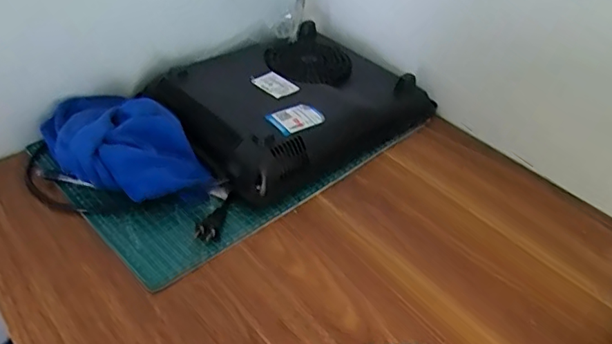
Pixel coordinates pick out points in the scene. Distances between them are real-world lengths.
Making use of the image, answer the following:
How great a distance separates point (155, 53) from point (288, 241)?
15.40 inches

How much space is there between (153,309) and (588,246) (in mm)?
481

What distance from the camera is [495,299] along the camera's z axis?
0.523 metres

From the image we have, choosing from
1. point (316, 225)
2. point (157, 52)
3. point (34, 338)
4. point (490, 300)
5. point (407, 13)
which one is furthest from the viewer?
point (407, 13)

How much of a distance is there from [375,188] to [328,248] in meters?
0.102

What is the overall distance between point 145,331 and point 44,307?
0.095 m

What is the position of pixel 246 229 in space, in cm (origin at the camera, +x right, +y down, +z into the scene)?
(-6.5, 6.3, 57.5)

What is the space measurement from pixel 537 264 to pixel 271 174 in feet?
1.005

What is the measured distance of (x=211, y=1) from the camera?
771 mm

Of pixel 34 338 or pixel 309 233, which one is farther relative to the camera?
pixel 309 233

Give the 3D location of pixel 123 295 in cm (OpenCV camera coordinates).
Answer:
(-17.4, 11.8, 50.0)

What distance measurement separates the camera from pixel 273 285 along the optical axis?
1.731 feet

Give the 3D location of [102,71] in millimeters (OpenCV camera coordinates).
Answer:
(-281, -139, 724)

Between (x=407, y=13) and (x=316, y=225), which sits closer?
(x=316, y=225)

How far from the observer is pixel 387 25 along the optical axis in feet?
3.134

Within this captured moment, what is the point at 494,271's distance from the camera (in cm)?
55.0

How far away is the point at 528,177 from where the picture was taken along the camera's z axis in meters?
0.708

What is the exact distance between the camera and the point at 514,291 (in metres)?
0.534

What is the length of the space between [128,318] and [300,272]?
0.170 metres

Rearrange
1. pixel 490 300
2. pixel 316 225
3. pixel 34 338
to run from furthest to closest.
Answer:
pixel 316 225, pixel 490 300, pixel 34 338

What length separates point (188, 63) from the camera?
71.7cm

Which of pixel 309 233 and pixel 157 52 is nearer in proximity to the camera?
pixel 309 233

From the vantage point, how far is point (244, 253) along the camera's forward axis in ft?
1.802
